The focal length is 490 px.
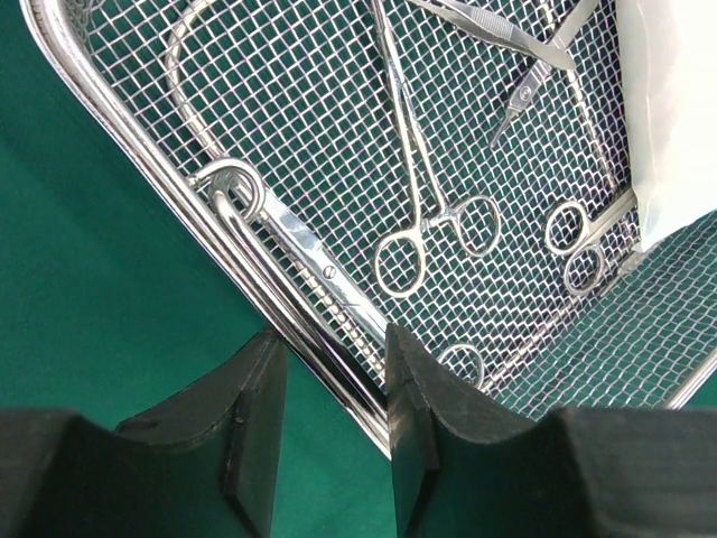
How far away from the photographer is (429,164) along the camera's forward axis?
198mm

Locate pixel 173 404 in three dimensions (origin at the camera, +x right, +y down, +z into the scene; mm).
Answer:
(-32, 23, 81)

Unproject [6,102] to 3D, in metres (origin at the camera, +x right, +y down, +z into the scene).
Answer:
(-0.106, -0.050, 0.141)

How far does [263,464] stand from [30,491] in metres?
0.085

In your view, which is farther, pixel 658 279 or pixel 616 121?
pixel 658 279

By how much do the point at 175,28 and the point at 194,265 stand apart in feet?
0.257

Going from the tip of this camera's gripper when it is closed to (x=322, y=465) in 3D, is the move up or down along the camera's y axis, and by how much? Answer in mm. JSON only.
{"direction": "down", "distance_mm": 70}

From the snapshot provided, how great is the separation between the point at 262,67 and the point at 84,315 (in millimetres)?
105

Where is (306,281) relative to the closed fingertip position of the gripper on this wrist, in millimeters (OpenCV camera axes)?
(-11, -14, 29)

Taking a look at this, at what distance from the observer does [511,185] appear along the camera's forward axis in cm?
22.1

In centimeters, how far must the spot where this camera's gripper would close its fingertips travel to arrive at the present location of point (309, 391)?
6.7

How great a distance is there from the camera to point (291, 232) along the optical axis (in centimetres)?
16.9

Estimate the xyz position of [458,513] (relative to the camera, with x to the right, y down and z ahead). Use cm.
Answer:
(1.3, 3.1, 6.1)

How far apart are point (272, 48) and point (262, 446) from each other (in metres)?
0.129

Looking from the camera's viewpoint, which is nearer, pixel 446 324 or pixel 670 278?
pixel 446 324

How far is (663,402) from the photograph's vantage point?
21.7cm

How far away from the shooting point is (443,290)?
216 millimetres

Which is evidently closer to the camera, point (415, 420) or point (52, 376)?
point (415, 420)

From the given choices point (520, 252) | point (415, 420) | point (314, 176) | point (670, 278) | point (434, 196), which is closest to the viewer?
point (415, 420)

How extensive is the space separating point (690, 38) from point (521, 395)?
17.1 cm

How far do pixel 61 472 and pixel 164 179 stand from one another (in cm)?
8.7

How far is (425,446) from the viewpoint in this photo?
8.1cm

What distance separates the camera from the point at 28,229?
0.150m

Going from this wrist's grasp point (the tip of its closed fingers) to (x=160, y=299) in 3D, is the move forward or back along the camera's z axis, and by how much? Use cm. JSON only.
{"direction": "forward", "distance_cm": 2.3}

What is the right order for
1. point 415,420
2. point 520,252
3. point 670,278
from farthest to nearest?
point 670,278
point 520,252
point 415,420

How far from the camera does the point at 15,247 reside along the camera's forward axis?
0.490ft

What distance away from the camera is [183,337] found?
0.178 m
